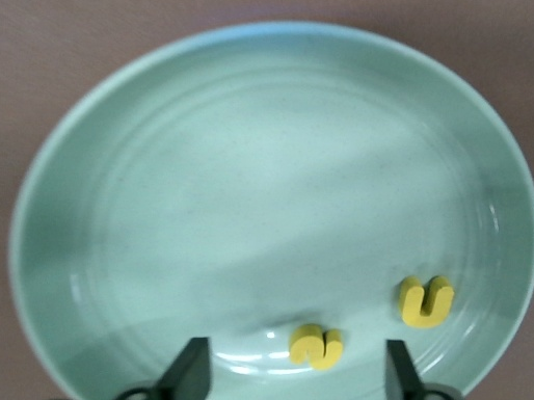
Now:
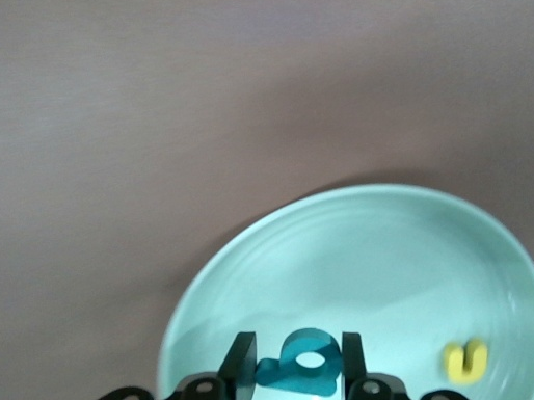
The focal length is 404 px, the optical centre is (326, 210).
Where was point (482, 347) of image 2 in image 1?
[449, 287]
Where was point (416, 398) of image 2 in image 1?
[360, 338]
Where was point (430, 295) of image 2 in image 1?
[395, 213]
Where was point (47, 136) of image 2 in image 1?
out of view
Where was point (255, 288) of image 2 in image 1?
[163, 168]
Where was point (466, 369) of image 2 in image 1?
[426, 311]
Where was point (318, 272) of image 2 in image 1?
[252, 160]
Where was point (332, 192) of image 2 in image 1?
[274, 27]
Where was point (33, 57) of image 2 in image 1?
out of view
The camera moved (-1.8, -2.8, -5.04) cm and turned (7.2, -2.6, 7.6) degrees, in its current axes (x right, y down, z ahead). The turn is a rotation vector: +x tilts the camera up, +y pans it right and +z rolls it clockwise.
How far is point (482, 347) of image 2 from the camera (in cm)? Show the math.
In image 1: (449, 287)
Lens distortion: small
Without the rotation = (449, 287) rotated by (-7.2, 2.6, -7.6) degrees = (486, 323)
Shift in y = 323 - 347 = -24 px
Pixels from centre = 323 - 210 = 113 px
Depth = (focal length * move down - pixels from centre * move ahead) / shift = (404 * (-2.8) - 113 * (-5.04)) / (-24) = (-1131.2 - (-569.52)) / (-24) = -561.68 / (-24) = 23.4 cm
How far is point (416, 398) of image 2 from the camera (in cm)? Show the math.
In image 1: (360, 338)
Lens distortion: small
Without the rotation = (360, 338) rotated by (-7.2, 2.6, -7.6) degrees = (402, 390)
Shift in x = 402 - 416 = -14 px
Pixels from centre = 402 - 326 = 76 px
Depth = (focal length * move right - pixels from centre * move ahead) / shift = (404 * (-1.8) - 76 * (-5.04)) / (-14) = (-727.2 - (-383.04)) / (-14) = -344.16 / (-14) = 24.6 cm
